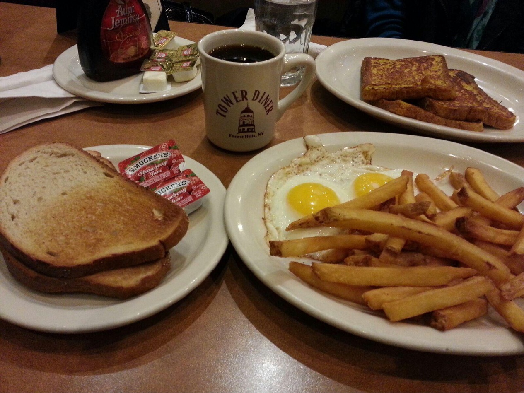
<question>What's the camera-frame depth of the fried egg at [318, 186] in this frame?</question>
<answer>Around 32.6 centimeters.</answer>
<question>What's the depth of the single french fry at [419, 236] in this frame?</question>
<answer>Around 24.2 centimeters.</answer>
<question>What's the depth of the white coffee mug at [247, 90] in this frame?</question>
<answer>Around 32.2 centimeters.</answer>
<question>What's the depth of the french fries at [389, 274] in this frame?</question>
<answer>Around 23.6 centimeters.</answer>
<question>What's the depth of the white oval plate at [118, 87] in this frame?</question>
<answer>Around 42.8 centimeters.</answer>
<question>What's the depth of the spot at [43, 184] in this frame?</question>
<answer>Around 29.0 centimeters.</answer>
